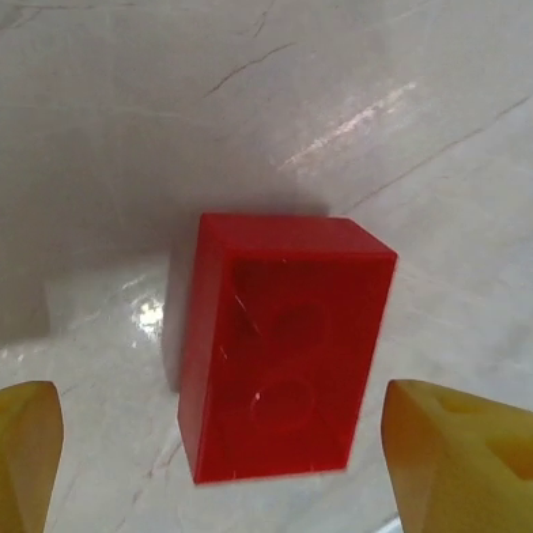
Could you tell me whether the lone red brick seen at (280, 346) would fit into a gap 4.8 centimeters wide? yep
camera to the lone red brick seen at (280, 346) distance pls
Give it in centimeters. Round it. 10 centimeters
